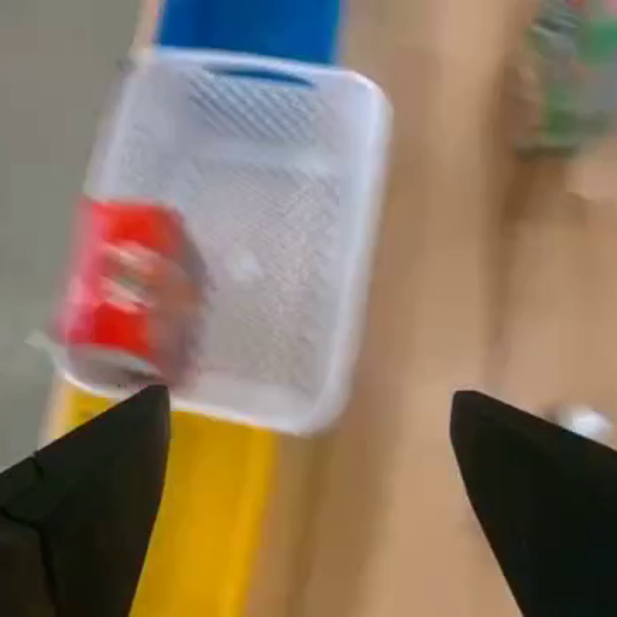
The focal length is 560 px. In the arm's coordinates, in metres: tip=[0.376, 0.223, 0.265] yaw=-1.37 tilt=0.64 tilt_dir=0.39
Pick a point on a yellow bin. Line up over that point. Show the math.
Yellow bin: pixel (206, 539)
Spot straight below the gripper: (337, 452)
Gap right in the picture ≈ -0.082 m
Gap up in the picture ≈ -0.052 m
Picture right, in the arm's axes = (cos(yaw), sin(yaw)) = (cos(-1.37), sin(-1.37)) = (0.199, -0.980)
Picture up, in the arm's axes = (-sin(yaw), cos(yaw)) = (0.980, 0.199)
Move = gap right × picture right + gap up × picture up = -0.082 × (0.199, -0.980) + (-0.052) × (0.980, 0.199) = (-0.067, 0.070) m
Target = tip + move = (0.376, 0.223) + (-0.067, 0.070) = (0.309, 0.293) m
Distance to move = √((-0.067)² + 0.070²) = 0.097 m
Lined up already (within 0.02 m)? 0.097 ≥ 0.02, so no
